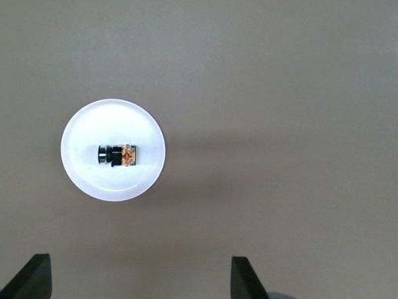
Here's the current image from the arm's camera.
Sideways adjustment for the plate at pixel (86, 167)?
5.0 in to the left

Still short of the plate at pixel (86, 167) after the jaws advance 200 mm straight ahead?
yes

